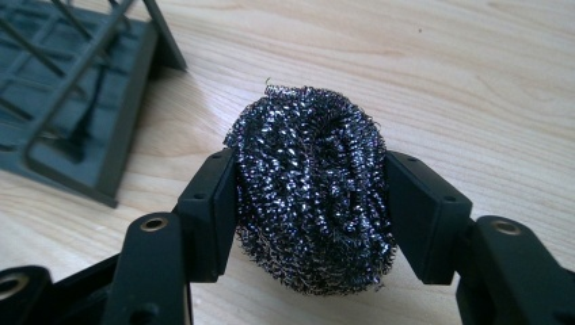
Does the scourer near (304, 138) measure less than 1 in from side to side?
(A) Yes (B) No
(B) No
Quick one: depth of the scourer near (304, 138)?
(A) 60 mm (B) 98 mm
(B) 98 mm
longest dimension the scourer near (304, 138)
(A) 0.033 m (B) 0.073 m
(B) 0.073 m
